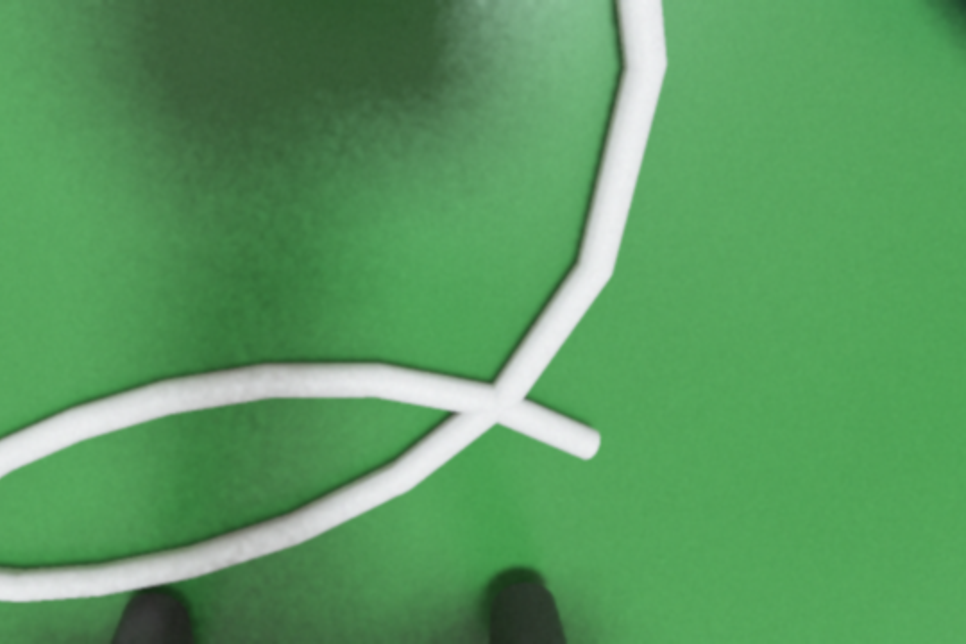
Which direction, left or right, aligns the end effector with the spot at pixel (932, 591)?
right
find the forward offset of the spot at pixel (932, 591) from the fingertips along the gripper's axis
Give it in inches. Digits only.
0.2
